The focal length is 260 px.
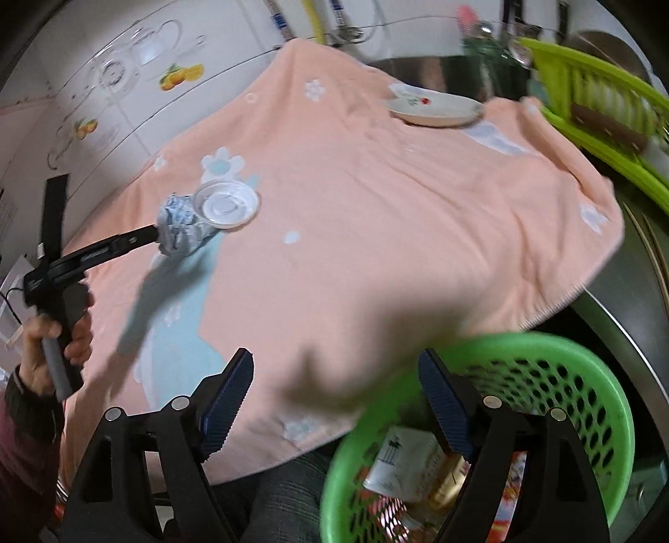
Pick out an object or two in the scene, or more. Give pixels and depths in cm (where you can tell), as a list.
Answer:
- wrapper (182,228): 29.4 cm
- white carton (401,464): 16.8 cm
- steel counter (626,301)
- white dish (436,109): 39.1 cm
- green dish rack (601,109)
- green basket (585,376)

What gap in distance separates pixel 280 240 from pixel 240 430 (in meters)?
0.19

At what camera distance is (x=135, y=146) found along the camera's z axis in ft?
1.21

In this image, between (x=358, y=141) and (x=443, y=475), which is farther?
(x=358, y=141)

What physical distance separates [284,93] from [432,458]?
59.1cm

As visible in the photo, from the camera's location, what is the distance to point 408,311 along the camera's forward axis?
17.6 centimetres

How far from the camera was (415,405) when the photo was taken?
0.626 ft

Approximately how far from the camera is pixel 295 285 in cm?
22.3

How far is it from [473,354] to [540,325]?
0.08 m

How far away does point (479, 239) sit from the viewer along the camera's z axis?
0.599 ft

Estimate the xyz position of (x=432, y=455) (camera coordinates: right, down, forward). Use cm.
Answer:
(8.0, 13.8, 16.2)

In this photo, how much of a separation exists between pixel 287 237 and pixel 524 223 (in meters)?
0.24

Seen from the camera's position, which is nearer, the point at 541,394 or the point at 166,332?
the point at 541,394

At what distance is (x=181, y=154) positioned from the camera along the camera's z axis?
41.4 centimetres

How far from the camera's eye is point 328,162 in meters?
0.35

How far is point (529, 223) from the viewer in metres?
0.17

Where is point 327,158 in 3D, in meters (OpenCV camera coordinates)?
(-0.010, -0.194, 0.363)
